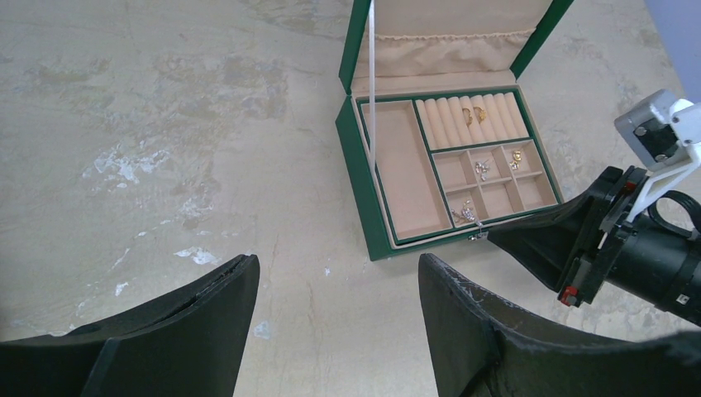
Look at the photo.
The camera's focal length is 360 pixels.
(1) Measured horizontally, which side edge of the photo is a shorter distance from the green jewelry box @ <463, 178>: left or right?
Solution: right
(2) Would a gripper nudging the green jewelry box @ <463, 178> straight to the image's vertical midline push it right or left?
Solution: left
